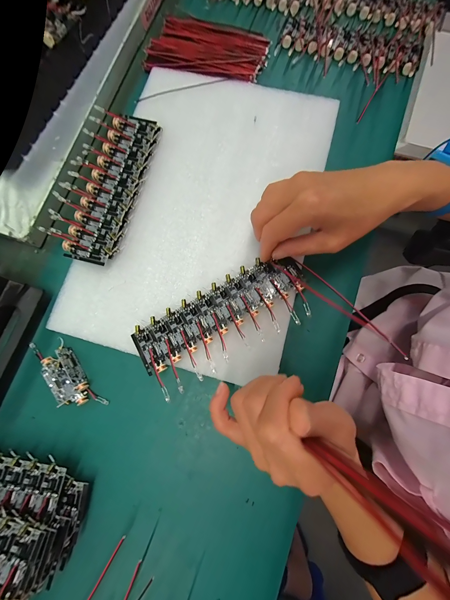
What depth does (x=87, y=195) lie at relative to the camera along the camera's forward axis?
0.806 feet

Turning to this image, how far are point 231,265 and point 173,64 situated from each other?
0.264 meters

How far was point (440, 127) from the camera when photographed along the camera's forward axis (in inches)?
22.59

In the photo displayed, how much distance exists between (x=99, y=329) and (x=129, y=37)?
1.146 feet

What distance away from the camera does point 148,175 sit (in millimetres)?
260

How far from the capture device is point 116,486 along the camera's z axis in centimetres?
21.2

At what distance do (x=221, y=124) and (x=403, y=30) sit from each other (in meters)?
0.249

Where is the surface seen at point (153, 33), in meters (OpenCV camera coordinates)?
(-0.091, -0.340, 0.315)

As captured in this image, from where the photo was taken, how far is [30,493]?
0.639ft

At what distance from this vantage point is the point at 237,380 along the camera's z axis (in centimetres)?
21.7

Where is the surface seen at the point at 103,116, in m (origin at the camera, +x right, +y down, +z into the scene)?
(-0.131, -0.197, 0.267)

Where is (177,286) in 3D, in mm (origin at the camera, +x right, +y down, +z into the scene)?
(-45, -13, 235)

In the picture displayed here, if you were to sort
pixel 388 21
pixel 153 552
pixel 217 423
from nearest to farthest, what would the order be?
pixel 217 423 → pixel 153 552 → pixel 388 21

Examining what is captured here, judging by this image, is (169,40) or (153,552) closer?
(153,552)

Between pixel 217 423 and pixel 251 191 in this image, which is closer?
pixel 217 423

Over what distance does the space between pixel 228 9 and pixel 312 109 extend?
7.51 inches

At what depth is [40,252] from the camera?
0.866 ft

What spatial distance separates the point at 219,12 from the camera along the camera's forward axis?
12.39 inches

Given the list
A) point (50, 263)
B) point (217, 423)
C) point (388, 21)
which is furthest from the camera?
point (388, 21)

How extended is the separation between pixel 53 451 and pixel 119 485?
62mm

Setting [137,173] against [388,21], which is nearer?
[137,173]

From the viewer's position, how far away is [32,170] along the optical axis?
26.1cm

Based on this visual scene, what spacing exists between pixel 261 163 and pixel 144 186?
0.124 metres
